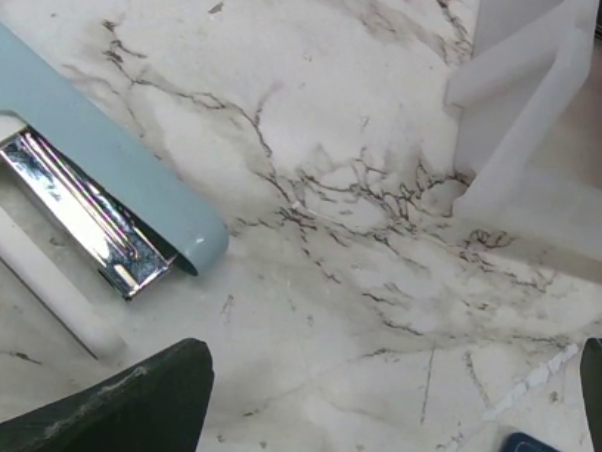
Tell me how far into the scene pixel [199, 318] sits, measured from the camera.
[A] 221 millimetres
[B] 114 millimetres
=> [A] 221 millimetres
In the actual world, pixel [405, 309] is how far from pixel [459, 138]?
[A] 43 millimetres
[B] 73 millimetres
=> [B] 73 millimetres
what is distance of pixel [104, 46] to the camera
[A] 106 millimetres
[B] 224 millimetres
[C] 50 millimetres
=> [B] 224 millimetres
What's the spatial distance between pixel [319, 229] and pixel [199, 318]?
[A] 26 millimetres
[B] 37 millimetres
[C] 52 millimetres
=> [C] 52 millimetres
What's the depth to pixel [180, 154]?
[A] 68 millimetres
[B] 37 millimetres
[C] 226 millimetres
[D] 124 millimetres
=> [C] 226 millimetres
